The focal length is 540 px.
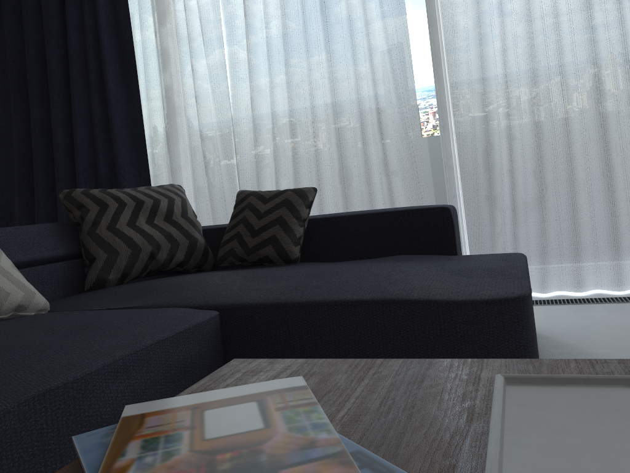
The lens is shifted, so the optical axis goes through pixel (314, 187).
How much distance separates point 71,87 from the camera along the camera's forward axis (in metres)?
3.55

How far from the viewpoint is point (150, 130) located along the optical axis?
347 centimetres

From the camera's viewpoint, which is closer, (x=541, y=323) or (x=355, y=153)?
(x=541, y=323)

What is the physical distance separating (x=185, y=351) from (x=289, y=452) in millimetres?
954

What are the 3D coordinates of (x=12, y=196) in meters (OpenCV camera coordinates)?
(-2.12, 0.06, 3.82)

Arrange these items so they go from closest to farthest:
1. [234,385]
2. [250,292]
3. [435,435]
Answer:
[435,435] → [234,385] → [250,292]

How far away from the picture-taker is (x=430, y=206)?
2284 mm

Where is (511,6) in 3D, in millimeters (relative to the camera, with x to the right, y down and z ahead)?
(981, -905, 2712)

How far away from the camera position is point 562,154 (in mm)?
2608

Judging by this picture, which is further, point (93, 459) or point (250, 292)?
point (250, 292)

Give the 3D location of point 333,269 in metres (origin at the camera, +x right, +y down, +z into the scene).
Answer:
(0.07, 0.28, 1.89)

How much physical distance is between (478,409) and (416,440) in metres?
0.09

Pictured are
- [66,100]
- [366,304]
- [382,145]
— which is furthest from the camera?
[66,100]

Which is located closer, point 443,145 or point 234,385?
point 234,385

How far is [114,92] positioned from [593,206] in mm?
2846

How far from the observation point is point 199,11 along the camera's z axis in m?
3.31

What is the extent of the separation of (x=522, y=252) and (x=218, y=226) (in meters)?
1.49

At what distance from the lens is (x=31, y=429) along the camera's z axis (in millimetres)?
949

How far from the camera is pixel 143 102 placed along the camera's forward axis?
3521 mm

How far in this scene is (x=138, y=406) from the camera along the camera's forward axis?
25.6 inches

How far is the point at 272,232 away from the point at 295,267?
287 millimetres

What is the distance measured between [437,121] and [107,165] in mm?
2110

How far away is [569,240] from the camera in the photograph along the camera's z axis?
2594 millimetres
